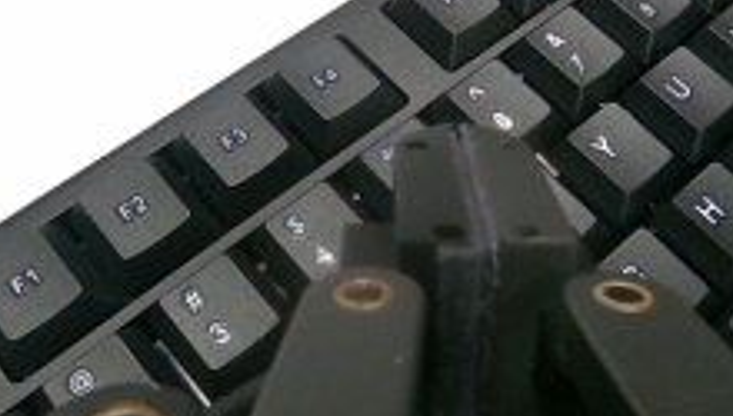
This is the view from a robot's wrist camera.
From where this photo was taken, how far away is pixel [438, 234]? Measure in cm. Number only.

8.1

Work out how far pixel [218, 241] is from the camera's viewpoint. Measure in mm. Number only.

114

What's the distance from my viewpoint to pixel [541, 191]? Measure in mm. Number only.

88

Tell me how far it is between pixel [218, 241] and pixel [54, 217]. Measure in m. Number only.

0.025

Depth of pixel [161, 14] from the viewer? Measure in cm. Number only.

15.8

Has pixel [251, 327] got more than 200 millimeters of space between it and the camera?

Nope

